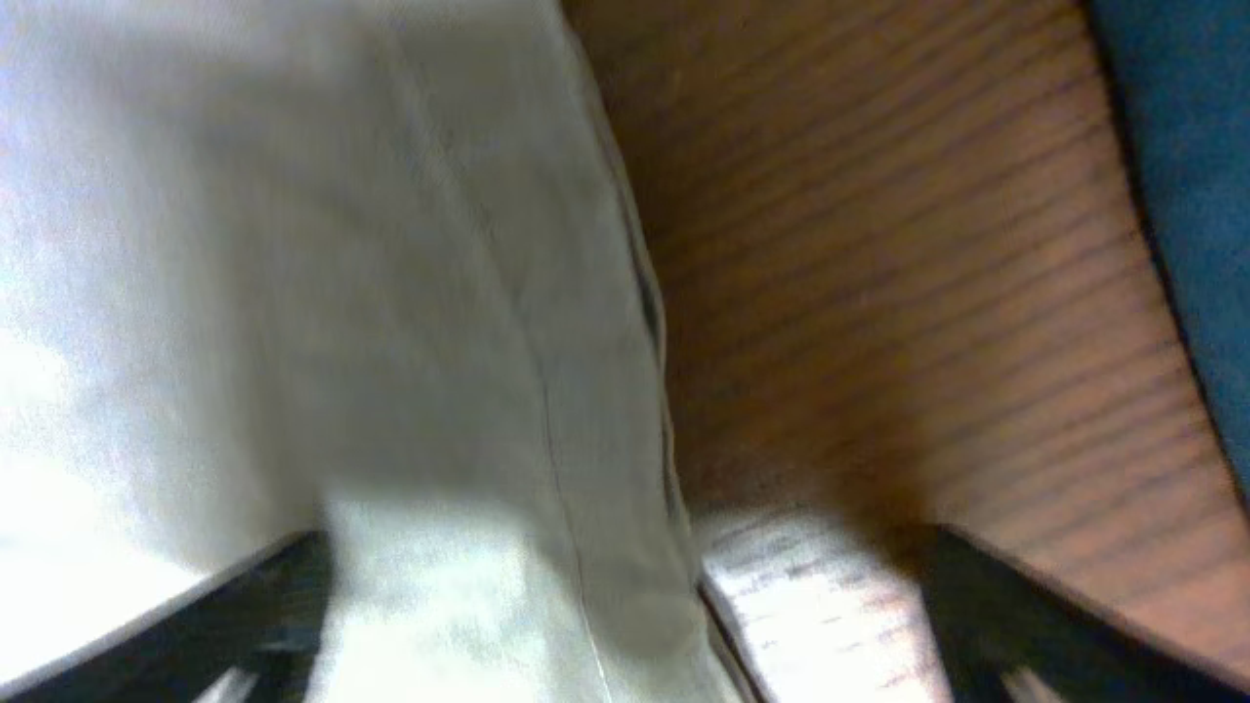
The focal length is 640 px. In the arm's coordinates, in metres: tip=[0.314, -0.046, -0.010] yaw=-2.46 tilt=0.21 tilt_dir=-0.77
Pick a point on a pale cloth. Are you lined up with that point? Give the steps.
Pale cloth: at (333, 329)
Where the gripper would land: (618, 569)
Offset right in the image: about -0.042 m
Offset up in the image: about 0.038 m
Image right, in the arm's axes = (cos(yaw), sin(yaw)) = (cos(-2.46), sin(-2.46)) = (-0.777, -0.630)
Image up, in the arm's axes = (-sin(yaw), cos(yaw)) = (0.630, -0.777)
Move = offset right * image right + offset up * image up = -0.042 * (-0.777, -0.630) + 0.038 * (0.630, -0.777) = (0.057, -0.003) m
New position = tip + move = (0.314, -0.046) + (0.057, -0.003) = (0.371, -0.049) m
Length of the move = sqrt(0.057^2 + (-0.003)^2) = 0.057 m
Lined up (within 0.02 m)? 0.057 >= 0.02, so no
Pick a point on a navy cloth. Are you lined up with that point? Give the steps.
Navy cloth: at (1174, 41)
Where the gripper would land: (618, 569)
Offset right in the image: about 0.062 m
Offset up in the image: about 0.073 m
Image right, in the arm's axes = (cos(yaw), sin(yaw)) = (cos(-2.46), sin(-2.46)) = (-0.777, -0.630)
Image up, in the arm's axes = (-sin(yaw), cos(yaw)) = (0.630, -0.777)
Move = offset right * image right + offset up * image up = 0.062 * (-0.777, -0.630) + 0.073 * (0.630, -0.777) = (-0.002, -0.096) m
New position = tip + move = (0.314, -0.046) + (-0.002, -0.096) = (0.312, -0.142) m
Length of the move = sqrt((-0.002)^2 + (-0.096)^2) = 0.096 m
Lined up (within 0.02 m)? 0.096 >= 0.02, so no
